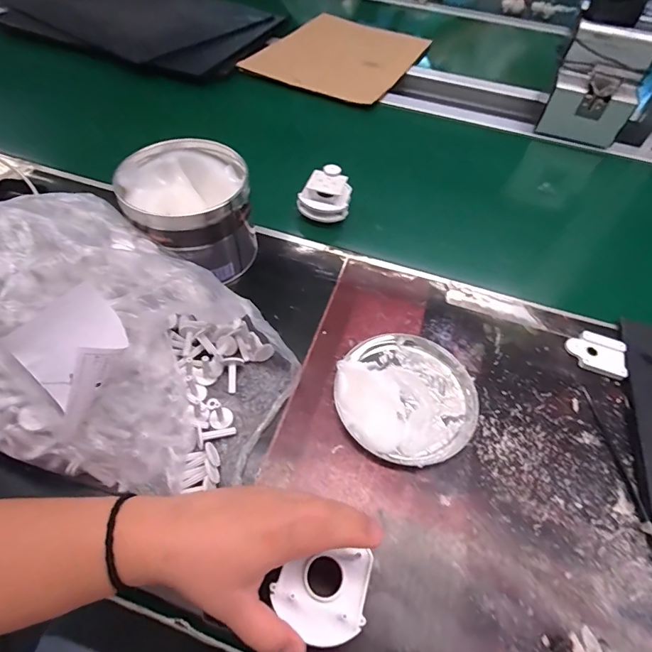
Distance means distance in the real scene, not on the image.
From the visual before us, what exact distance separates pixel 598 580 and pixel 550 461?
89mm

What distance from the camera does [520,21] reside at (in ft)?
3.72

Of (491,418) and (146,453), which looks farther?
(491,418)

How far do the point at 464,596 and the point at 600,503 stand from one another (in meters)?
0.14

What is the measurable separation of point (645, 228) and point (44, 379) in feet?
3.10

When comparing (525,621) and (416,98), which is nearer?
(525,621)

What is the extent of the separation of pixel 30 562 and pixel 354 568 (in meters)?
0.21

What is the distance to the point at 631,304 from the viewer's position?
828mm

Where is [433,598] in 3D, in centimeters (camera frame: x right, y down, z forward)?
(7.7, 19.5, 29.2)

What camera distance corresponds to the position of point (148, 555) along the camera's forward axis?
0.822 ft

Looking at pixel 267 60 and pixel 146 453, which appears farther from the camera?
pixel 267 60

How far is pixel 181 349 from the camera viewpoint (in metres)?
0.39

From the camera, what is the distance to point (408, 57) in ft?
2.82

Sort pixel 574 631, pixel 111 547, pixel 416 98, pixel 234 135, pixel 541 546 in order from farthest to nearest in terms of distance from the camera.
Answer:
pixel 234 135 → pixel 416 98 → pixel 541 546 → pixel 574 631 → pixel 111 547

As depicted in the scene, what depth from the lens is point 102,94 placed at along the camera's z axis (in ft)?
3.31

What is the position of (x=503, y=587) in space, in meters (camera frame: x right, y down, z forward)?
(0.129, 0.190, 0.297)

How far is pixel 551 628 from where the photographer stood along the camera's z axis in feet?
0.93

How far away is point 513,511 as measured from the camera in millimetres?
330

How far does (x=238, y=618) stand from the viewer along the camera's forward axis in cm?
24.5

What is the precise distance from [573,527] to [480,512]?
7.4cm

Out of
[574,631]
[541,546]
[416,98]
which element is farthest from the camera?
[416,98]

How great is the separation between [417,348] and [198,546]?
262mm

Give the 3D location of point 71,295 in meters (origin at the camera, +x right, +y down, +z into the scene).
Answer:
(-0.194, -0.024, 0.311)
